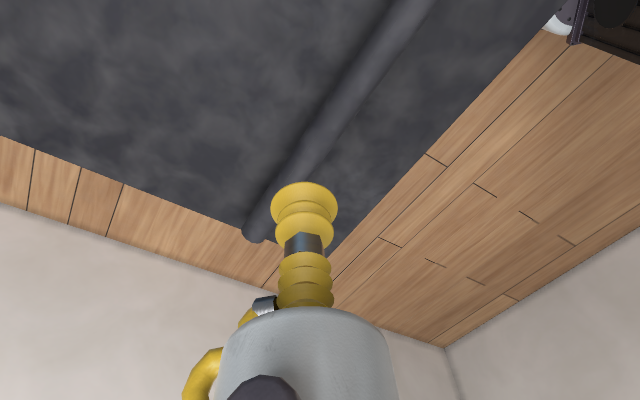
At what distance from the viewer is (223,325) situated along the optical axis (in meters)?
1.49

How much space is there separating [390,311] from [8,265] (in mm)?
1741

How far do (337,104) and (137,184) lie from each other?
0.27 m

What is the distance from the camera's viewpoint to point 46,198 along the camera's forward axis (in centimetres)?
133.2

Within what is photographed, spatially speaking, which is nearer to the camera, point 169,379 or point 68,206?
point 169,379

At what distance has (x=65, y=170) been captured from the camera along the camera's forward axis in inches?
49.48

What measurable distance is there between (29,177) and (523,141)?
187.4 cm

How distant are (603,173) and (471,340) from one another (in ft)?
4.06

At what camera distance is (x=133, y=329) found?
1.28m

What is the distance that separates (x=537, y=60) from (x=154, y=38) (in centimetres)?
118.7

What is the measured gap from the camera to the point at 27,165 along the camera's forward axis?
4.055 feet

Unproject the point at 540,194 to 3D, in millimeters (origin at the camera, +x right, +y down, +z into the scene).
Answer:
(945, -24, 1438)

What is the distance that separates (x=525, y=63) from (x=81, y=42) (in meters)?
1.21

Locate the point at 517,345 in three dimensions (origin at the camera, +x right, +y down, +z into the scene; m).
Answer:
(1.088, 0.802, 1.848)

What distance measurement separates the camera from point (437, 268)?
5.630 ft

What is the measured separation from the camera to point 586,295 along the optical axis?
1664 mm

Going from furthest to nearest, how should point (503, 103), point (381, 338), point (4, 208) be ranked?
point (4, 208)
point (503, 103)
point (381, 338)

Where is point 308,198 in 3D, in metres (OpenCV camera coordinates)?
(-0.004, -0.001, 0.116)

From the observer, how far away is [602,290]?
1.62 metres

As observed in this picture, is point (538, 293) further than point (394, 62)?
Yes

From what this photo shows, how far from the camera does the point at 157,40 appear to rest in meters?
0.32

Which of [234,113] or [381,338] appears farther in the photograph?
[234,113]

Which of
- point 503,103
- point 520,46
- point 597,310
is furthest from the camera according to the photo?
point 597,310
